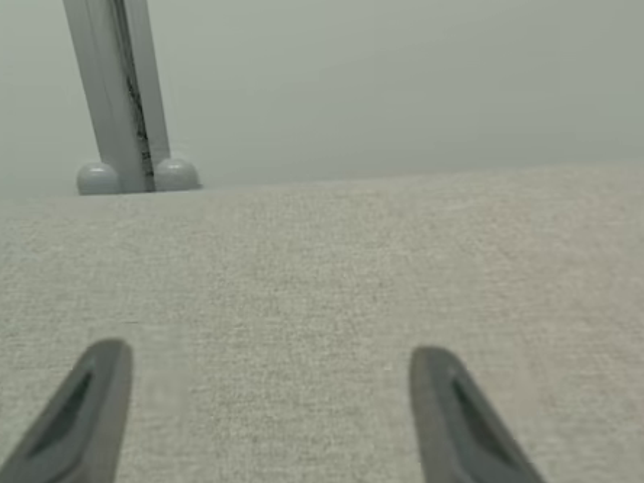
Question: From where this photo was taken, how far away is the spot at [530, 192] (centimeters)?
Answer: about 34.0 cm

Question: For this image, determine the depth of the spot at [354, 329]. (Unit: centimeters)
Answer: about 24.1 cm

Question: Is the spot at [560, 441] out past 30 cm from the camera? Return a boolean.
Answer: false

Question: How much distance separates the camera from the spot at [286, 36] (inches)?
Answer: about 23.5 in

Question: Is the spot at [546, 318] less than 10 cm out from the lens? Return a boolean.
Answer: false

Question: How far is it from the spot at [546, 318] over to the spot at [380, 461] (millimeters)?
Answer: about 88 mm

